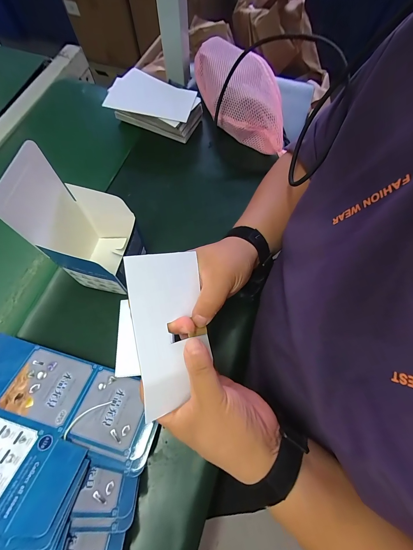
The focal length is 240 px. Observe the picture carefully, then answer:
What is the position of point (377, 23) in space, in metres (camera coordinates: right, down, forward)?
(0.833, -1.226, 1.187)

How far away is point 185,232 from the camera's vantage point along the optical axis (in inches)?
15.78

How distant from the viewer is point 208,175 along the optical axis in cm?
44.1

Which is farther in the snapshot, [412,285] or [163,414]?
[163,414]

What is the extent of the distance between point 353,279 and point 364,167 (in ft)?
0.323

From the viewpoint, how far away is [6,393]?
28.9cm

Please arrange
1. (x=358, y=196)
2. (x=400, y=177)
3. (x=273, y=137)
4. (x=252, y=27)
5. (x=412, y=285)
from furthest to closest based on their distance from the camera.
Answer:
(x=252, y=27) > (x=273, y=137) > (x=358, y=196) > (x=400, y=177) > (x=412, y=285)

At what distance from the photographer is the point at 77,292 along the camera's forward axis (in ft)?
1.189

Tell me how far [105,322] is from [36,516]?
7.85 inches

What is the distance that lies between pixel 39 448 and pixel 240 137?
1.752 feet

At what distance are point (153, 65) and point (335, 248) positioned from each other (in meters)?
0.858

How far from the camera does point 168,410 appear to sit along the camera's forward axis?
0.233 m

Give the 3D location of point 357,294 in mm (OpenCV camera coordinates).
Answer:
(119, 15, 192)

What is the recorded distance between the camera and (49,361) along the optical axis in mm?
315

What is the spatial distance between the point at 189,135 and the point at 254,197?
0.206 metres

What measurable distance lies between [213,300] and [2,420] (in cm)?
27.5

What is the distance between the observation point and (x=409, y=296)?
0.540ft

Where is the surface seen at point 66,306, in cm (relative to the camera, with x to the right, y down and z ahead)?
(-20.7, 4.7, 35.9)

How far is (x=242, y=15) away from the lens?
2.406ft

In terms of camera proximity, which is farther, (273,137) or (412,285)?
(273,137)

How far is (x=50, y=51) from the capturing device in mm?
1762

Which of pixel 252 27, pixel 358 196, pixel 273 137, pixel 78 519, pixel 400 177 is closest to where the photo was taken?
pixel 400 177

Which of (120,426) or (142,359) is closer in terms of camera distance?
(142,359)
